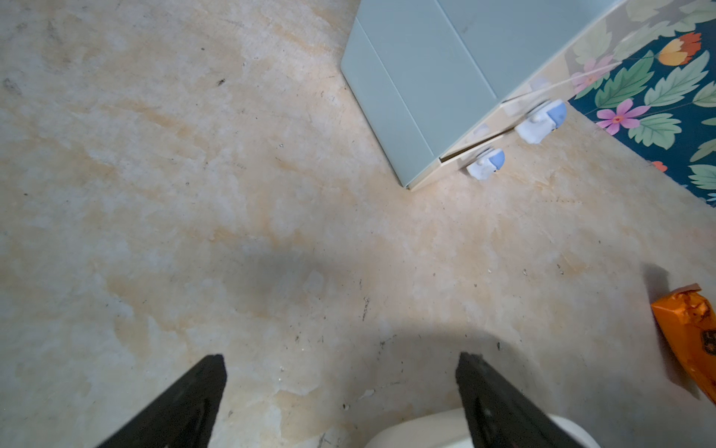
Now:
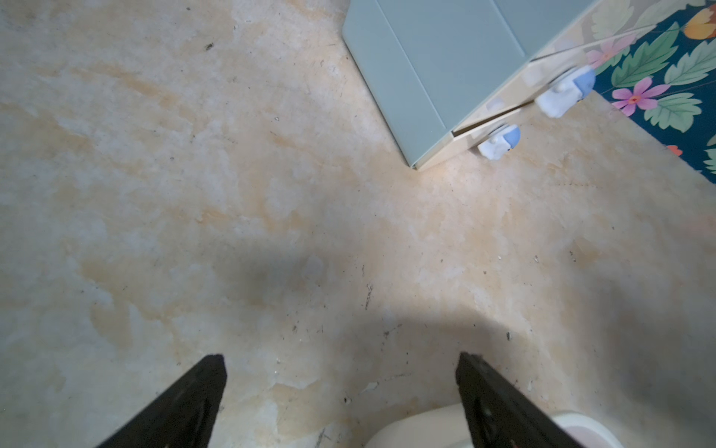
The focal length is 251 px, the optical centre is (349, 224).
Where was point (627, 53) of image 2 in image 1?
[607, 77]
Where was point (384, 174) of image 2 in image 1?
[379, 194]
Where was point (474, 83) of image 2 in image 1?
[456, 117]
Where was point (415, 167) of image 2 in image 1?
[408, 187]
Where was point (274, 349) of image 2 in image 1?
[278, 358]
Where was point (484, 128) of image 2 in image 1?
[470, 152]
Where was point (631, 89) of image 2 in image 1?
[614, 109]
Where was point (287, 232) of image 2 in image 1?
[290, 249]
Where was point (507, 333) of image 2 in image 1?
[497, 343]
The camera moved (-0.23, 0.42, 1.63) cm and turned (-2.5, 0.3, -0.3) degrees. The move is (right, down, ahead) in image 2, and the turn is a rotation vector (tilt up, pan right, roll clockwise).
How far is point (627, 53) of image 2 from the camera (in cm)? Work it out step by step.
Match in image 1: (607, 77)
Lens distortion: small, but non-square pixels can throw off triangulation
Depth by eye ≈ 33.3 cm
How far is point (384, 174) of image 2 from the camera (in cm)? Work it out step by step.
Match in image 1: (379, 194)
Lens distortion: small
With the camera's turn undone = (379, 194) rotated by (2.5, -0.3, 0.3) degrees = (378, 183)
Parallax in y = 183 - 174 = 9 px, too small to triangulate
Depth by eye ≈ 20.7 cm
